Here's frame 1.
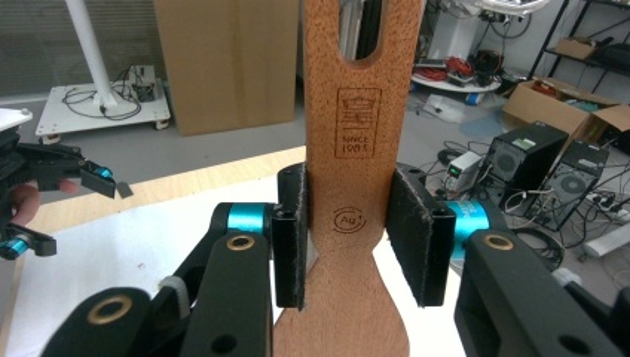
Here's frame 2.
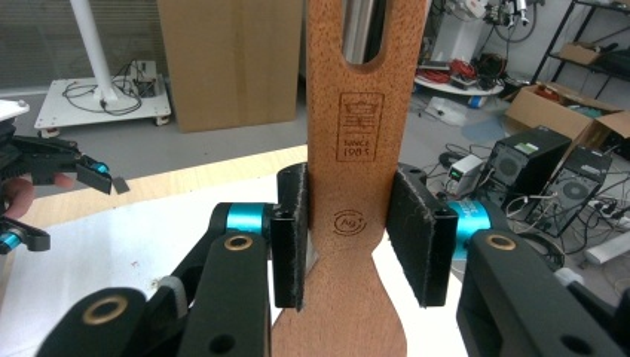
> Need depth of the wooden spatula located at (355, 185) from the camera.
approx. 0.09 metres
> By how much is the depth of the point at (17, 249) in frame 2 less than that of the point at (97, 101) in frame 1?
1.60 metres
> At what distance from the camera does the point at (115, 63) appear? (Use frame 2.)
approx. 2.23 metres
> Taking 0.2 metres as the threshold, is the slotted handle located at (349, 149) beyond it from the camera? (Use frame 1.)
no
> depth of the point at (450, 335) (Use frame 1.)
approx. 0.41 metres
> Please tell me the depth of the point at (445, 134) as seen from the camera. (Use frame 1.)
approx. 2.22 metres
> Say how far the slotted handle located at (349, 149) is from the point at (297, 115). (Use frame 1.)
approx. 2.28 metres
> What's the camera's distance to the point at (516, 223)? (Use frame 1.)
approx. 1.50 metres
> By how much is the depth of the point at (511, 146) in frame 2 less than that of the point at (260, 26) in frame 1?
0.36 metres
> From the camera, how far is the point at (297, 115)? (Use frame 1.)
approx. 2.32 metres
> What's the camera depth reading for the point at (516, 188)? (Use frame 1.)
approx. 1.49 metres
